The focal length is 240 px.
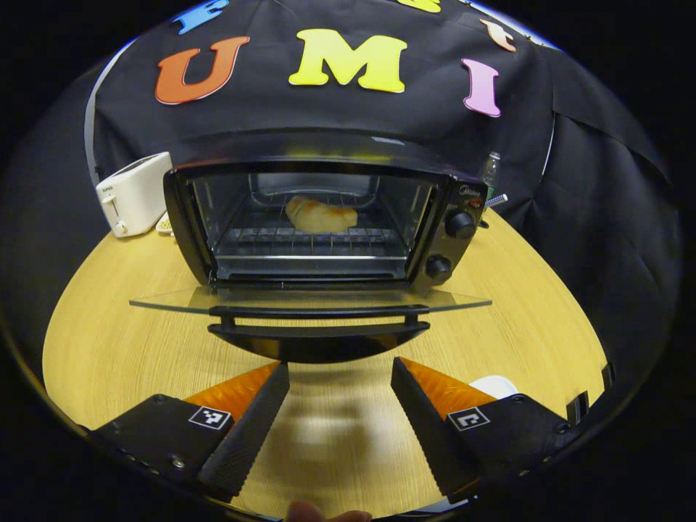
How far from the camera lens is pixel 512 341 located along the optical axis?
23.3 cm

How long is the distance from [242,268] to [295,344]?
0.184m

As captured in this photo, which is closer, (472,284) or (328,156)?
(328,156)

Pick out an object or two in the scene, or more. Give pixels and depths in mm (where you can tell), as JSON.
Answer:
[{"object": "bench", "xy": [117, 326]}, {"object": "electric oven", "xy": [320, 218]}, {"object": "door handle", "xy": [318, 312], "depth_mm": 134}]

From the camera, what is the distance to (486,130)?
1.796ft

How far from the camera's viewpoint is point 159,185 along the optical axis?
362 mm

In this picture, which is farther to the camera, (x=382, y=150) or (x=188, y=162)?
(x=382, y=150)

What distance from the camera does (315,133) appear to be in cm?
53.2

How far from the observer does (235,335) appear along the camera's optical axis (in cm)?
11.3

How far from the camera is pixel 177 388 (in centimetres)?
15.4

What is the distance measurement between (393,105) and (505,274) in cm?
57.2

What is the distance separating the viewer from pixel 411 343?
236 millimetres

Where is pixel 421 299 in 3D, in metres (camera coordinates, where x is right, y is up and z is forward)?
(0.095, -0.057, 0.285)

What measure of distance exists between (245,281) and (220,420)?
0.710 feet

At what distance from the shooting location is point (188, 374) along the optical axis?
0.563 feet

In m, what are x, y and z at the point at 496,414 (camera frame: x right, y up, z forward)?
(0.060, -0.069, 0.058)

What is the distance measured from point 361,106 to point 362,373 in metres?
0.679

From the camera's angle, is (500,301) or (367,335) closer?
(367,335)
